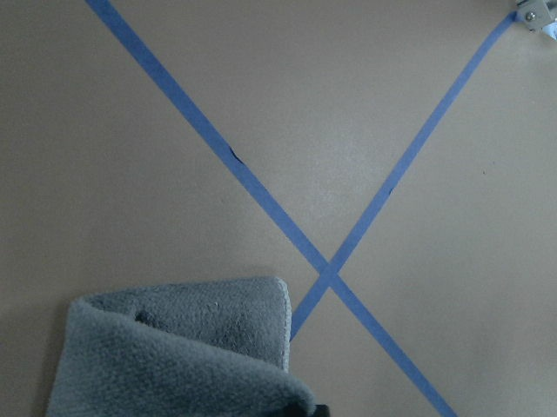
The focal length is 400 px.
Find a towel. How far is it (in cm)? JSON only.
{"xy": [175, 349], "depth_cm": 16.8}
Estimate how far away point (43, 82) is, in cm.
18.8
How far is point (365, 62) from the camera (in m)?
0.30
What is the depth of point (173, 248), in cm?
21.2
